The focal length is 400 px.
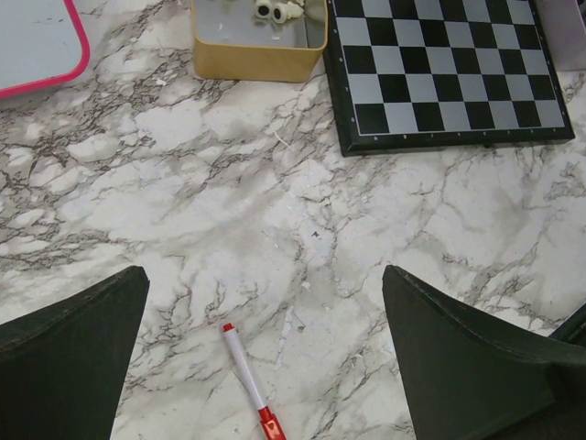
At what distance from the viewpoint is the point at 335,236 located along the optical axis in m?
0.367

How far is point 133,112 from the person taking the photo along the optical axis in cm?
34.1

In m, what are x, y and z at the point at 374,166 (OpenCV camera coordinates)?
(0.080, -0.053, 0.394)

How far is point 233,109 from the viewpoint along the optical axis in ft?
1.205

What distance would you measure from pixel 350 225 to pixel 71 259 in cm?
23.8

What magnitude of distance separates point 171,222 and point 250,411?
0.167 m

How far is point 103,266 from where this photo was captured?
0.309 metres

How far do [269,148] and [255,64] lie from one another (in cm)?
7.5

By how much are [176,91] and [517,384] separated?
0.354m

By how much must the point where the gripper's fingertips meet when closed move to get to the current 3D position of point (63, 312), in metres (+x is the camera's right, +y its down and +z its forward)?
(-0.045, 0.002, -0.054)

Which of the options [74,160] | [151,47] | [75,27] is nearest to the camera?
[75,27]

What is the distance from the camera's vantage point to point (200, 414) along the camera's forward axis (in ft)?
1.000

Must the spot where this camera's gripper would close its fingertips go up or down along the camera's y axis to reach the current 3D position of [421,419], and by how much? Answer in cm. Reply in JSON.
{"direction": "down", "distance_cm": 3.5}

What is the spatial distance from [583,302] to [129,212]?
468 millimetres

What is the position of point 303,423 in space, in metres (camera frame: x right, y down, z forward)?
(0.009, 0.167, 0.324)

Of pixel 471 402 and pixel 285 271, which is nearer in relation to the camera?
pixel 471 402

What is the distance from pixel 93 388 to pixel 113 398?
0.59 inches

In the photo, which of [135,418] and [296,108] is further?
[296,108]

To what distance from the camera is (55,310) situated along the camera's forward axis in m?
0.097

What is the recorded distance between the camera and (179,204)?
335 millimetres

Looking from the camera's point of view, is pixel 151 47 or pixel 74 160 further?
pixel 151 47

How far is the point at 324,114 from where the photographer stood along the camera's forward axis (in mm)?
391

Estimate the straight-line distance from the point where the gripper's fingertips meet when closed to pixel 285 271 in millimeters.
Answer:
200

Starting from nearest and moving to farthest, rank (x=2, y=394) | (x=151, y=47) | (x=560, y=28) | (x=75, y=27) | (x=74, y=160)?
(x=2, y=394)
(x=75, y=27)
(x=74, y=160)
(x=151, y=47)
(x=560, y=28)

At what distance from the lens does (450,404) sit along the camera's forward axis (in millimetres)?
92

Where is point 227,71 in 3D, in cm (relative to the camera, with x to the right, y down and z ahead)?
(-6.0, -13.5, 35.9)

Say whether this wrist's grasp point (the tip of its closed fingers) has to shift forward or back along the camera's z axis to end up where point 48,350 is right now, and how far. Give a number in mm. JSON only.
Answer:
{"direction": "back", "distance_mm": 65}
